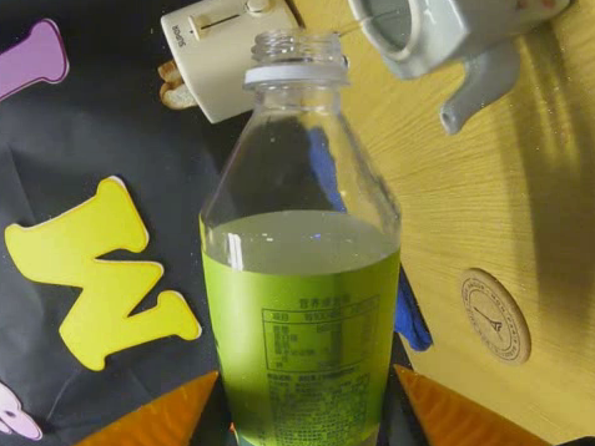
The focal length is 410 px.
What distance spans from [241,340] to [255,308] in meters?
0.01

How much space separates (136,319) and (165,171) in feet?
0.99

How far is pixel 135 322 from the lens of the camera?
0.65 metres

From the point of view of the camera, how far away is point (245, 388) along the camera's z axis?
10.8 centimetres

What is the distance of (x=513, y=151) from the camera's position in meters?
0.21

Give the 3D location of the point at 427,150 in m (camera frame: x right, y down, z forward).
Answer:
(0.108, -0.068, 0.313)

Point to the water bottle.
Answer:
[301, 304]

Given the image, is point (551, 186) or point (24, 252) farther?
point (24, 252)

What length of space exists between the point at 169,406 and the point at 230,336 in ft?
0.13

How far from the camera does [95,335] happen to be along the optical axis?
0.65 m

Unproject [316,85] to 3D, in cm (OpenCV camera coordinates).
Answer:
(0.5, -4.2, 10.1)

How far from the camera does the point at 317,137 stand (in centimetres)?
10.4

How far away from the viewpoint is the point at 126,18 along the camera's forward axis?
0.54m

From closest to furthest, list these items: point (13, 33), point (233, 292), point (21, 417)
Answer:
point (233, 292)
point (13, 33)
point (21, 417)

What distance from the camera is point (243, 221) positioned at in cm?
10.0

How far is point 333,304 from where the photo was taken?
3.79 inches

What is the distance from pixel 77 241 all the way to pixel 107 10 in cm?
45.6

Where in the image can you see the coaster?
(494, 318)

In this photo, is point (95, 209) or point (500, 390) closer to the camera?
point (500, 390)
